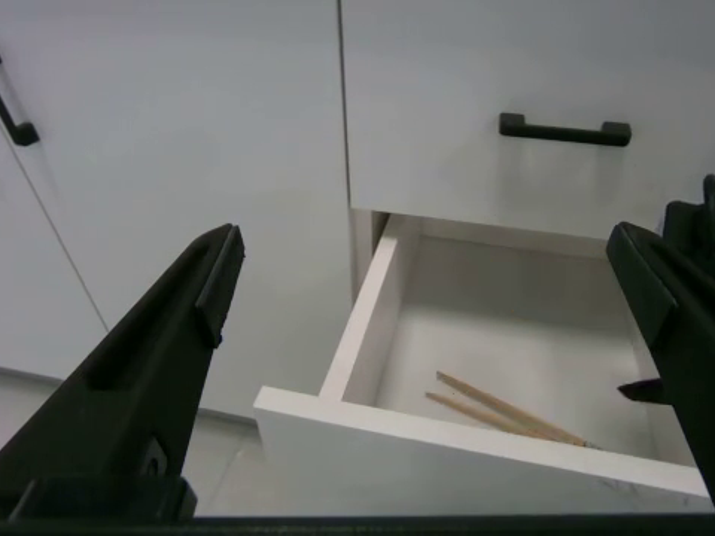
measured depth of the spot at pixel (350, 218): 50.2 centimetres
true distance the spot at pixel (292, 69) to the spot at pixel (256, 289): 26.7 centimetres
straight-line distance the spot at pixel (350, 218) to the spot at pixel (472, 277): 22.9 centimetres
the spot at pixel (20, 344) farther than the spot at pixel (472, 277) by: 15.7 centimetres
